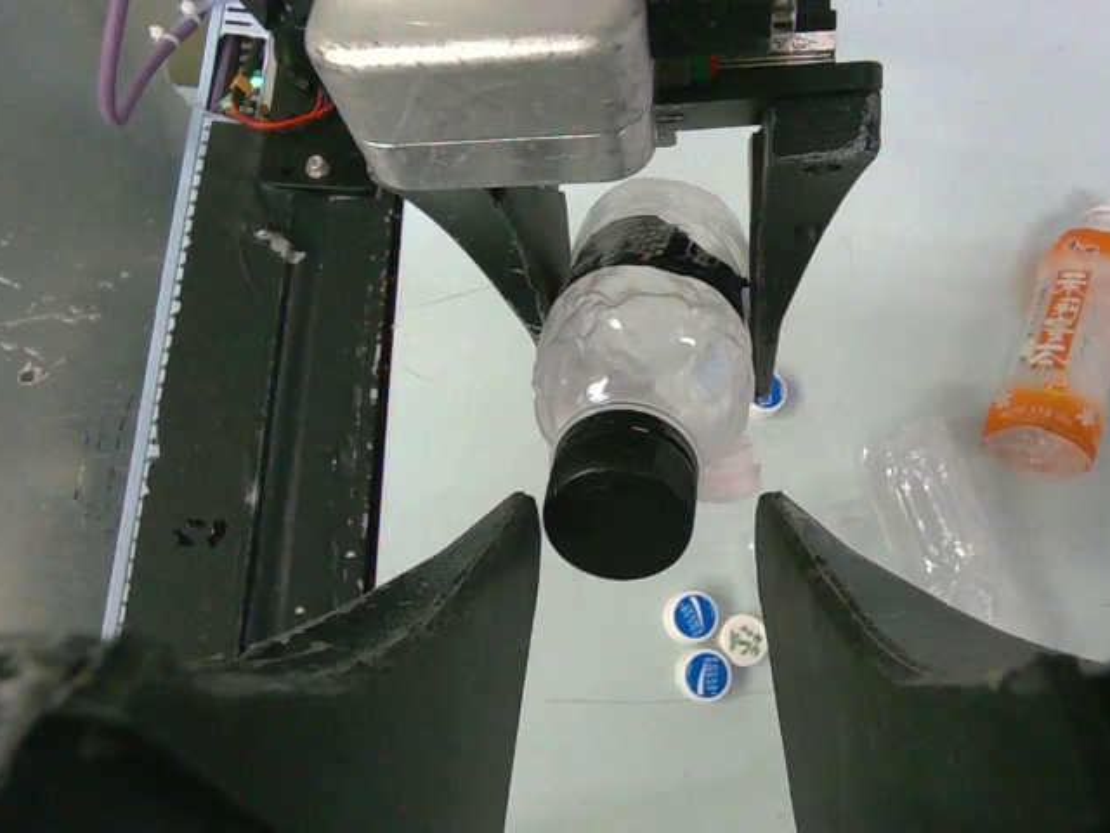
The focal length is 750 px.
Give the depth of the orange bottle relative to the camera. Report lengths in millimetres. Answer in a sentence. The orange bottle has a depth from the camera of 456 mm.
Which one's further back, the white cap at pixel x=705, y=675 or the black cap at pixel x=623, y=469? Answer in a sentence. Of the white cap at pixel x=705, y=675 and the black cap at pixel x=623, y=469, the one sitting further away is the white cap.
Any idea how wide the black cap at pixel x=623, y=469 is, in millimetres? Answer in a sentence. The width of the black cap at pixel x=623, y=469 is 28 mm.
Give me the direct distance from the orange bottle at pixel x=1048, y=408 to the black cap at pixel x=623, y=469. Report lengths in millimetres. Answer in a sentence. The real-world distance between the orange bottle at pixel x=1048, y=408 and the black cap at pixel x=623, y=469 is approximately 405 mm.
